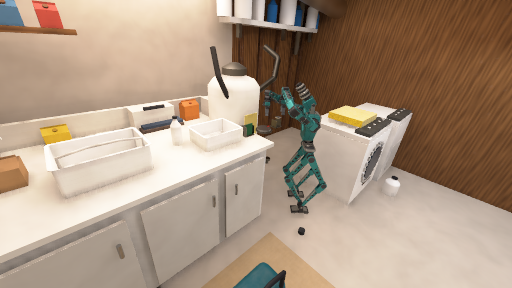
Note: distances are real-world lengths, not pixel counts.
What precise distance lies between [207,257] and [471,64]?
376.6 cm

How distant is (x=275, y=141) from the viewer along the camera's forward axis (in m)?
4.109

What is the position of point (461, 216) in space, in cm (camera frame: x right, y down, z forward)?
(253.6, 89.5, 253.7)

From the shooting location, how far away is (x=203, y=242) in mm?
1750

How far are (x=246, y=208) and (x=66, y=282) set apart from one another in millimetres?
1309

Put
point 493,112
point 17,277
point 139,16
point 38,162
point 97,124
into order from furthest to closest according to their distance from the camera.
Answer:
point 493,112, point 139,16, point 97,124, point 38,162, point 17,277

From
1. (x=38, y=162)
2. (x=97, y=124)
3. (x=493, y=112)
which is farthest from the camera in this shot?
(x=493, y=112)

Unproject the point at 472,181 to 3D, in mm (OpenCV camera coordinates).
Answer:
(2986, 517, 2836)

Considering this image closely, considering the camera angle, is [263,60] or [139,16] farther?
[263,60]

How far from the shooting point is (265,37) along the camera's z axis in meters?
3.315

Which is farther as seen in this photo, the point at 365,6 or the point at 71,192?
the point at 365,6

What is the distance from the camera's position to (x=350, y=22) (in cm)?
336.9

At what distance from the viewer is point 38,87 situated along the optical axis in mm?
1776

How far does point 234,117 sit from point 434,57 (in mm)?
2826

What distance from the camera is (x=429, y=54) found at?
2793 mm

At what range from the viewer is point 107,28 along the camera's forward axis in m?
1.947

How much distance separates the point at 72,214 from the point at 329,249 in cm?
204.3

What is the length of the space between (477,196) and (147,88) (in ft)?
14.933

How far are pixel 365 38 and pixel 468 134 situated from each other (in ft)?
6.467

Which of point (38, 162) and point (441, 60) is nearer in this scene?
point (38, 162)

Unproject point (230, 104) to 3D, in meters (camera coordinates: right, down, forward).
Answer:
(-0.270, -0.418, 2.176)

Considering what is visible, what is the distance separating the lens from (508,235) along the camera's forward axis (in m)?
2.313

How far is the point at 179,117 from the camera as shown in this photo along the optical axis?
2261 mm
